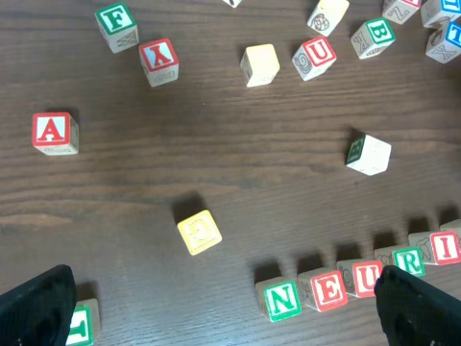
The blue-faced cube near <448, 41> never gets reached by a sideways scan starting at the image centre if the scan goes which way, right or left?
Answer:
Left.
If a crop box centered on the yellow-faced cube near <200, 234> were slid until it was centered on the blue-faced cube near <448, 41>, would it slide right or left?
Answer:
Right.
